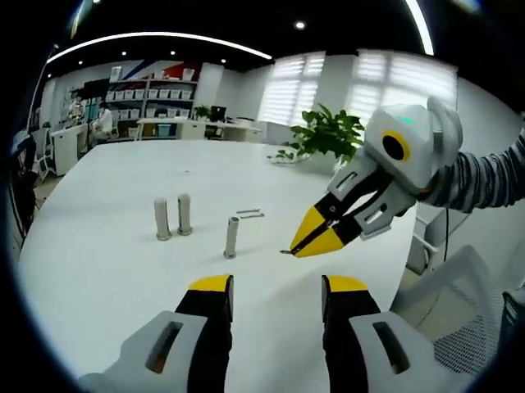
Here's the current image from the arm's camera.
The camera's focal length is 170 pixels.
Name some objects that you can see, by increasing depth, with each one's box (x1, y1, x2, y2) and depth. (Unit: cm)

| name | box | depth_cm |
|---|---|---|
| gray metal cylinder | [154, 198, 171, 241] | 22.0 |
| gray metal cylinder | [223, 217, 239, 259] | 23.3 |
| gray metal cylinder | [177, 194, 193, 236] | 24.7 |
| green potted plant | [269, 104, 365, 173] | 79.5 |
| white desk | [135, 117, 262, 142] | 235.9 |
| white window blind | [258, 52, 325, 125] | 314.6 |
| black computer monitor | [209, 106, 226, 122] | 314.9 |
| white storage bin | [170, 89, 180, 100] | 345.1 |

